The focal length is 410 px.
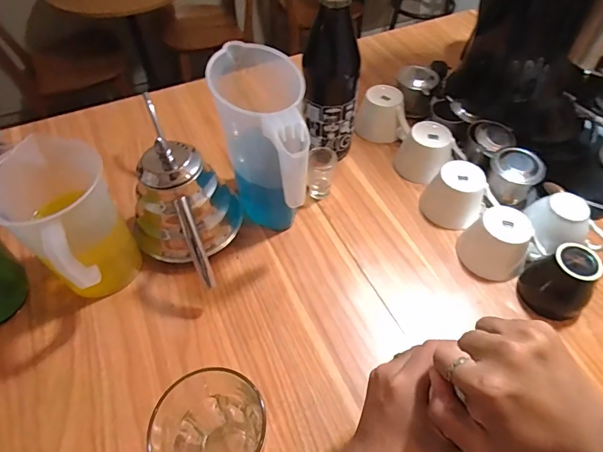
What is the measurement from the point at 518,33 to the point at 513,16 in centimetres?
2.9

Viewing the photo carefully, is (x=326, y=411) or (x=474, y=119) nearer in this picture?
(x=326, y=411)

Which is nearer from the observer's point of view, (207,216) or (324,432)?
(324,432)

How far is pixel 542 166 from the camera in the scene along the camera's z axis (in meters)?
0.568

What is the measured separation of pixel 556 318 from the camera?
0.491 m

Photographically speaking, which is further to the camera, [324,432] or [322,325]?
[322,325]

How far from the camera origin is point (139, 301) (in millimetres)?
519

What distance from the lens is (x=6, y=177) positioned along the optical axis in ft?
1.453

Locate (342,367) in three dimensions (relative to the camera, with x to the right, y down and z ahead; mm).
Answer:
(48, 163, 465)

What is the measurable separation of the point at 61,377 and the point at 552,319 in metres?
0.583

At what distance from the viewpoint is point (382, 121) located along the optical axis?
2.233ft

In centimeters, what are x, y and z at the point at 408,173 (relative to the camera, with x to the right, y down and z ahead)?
(17.3, -8.4, 64.5)

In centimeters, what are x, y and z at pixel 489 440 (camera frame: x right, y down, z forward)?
(12.3, 14.1, 26.1)

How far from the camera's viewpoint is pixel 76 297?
20.62 inches

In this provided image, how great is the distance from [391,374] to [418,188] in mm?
379

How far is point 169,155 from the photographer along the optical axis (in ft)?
1.564

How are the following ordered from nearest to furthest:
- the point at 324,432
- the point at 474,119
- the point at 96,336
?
the point at 324,432, the point at 96,336, the point at 474,119

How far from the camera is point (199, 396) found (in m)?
0.444

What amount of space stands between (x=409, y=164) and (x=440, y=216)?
10.5cm

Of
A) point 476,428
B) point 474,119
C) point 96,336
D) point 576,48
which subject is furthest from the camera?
point 474,119

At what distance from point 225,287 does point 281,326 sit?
9.0 centimetres

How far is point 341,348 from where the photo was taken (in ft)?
1.577

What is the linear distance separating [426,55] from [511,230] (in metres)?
0.546
